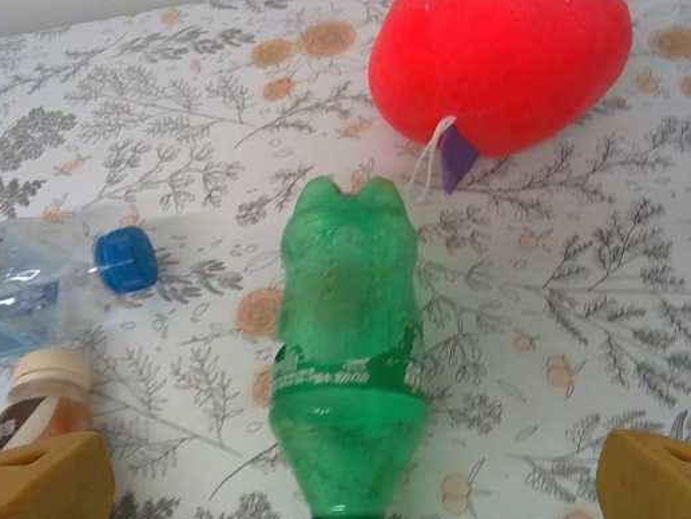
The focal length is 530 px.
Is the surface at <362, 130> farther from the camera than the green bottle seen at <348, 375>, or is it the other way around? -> The surface at <362, 130>.
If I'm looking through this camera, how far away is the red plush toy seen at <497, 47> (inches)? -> About 8.6 in.
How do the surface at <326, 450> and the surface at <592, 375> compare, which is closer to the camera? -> The surface at <326, 450>.
